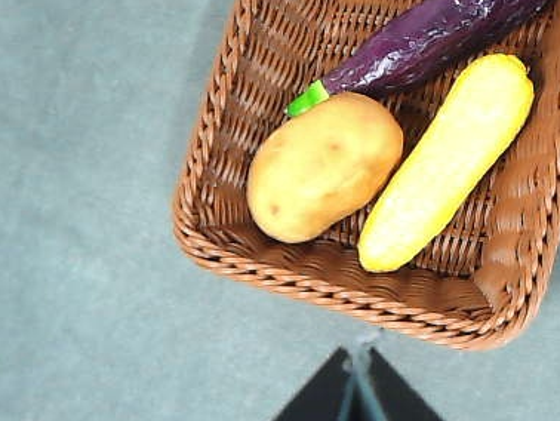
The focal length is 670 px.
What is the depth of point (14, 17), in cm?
44.9
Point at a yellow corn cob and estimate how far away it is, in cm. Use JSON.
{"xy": [482, 114], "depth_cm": 34.4}
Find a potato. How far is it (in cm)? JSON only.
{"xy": [325, 163], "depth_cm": 33.7}
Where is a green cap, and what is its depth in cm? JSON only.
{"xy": [314, 94], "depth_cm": 37.4}
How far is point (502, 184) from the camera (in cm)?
37.5
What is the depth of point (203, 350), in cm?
40.6
